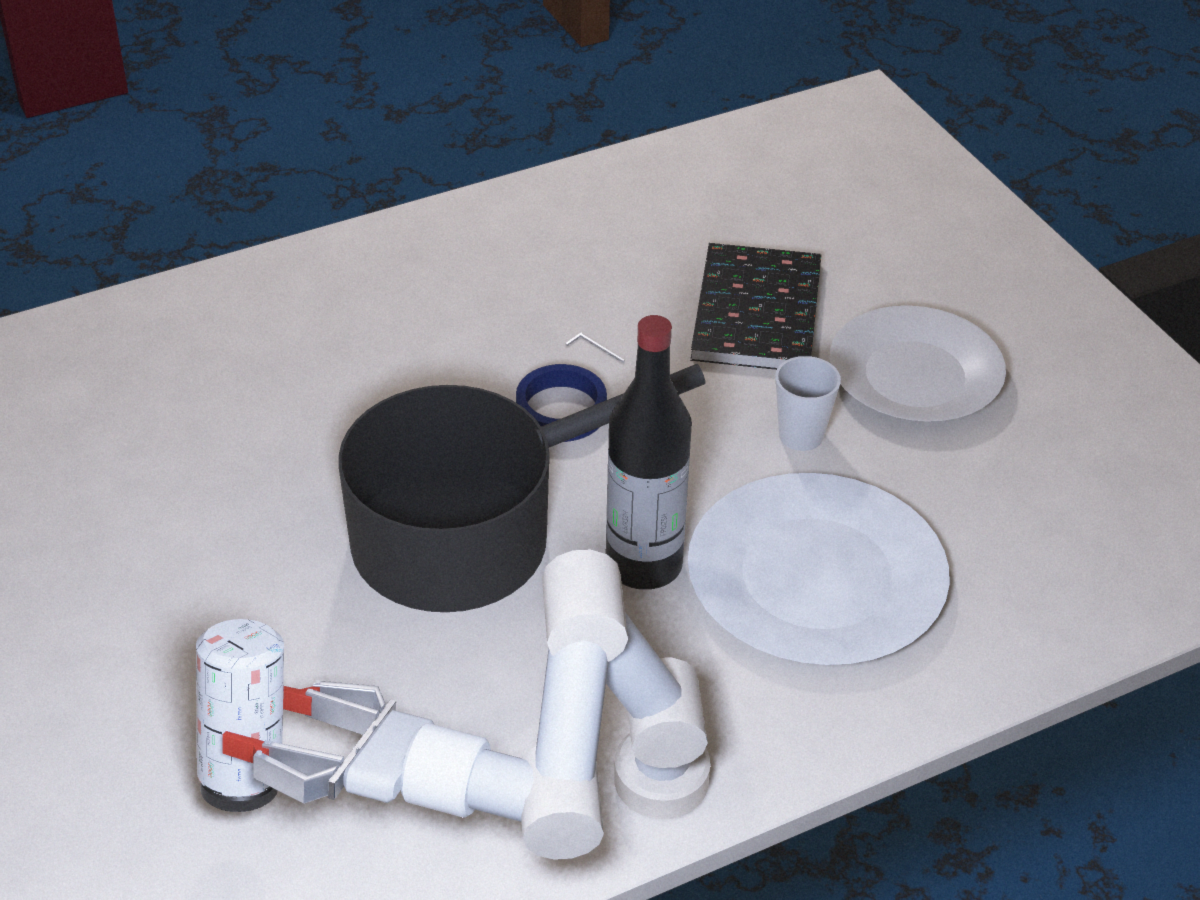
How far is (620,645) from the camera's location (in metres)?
1.559

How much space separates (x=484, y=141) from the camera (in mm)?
3520

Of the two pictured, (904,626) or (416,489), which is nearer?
(904,626)

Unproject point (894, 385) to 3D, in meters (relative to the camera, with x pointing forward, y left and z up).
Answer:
(2.124, -0.316, 0.069)

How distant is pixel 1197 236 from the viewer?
3011mm

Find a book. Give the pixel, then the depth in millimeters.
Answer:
(756, 306), 2197 millimeters

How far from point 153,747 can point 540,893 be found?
37.9cm

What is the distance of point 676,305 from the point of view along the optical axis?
222.2 centimetres

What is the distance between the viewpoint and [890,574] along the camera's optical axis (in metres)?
1.925

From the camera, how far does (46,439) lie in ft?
6.724

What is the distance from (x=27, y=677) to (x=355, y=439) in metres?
0.376

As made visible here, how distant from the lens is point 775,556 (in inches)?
76.37

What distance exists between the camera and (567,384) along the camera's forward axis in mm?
2117

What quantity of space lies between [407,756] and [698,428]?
626 mm

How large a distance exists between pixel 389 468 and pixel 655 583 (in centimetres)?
29.8

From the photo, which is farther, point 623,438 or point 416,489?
point 416,489

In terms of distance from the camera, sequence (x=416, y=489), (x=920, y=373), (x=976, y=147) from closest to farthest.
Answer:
(x=416, y=489), (x=920, y=373), (x=976, y=147)

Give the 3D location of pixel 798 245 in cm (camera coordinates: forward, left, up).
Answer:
(230.4, -23.1, 23.8)

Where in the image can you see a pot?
[455,484]
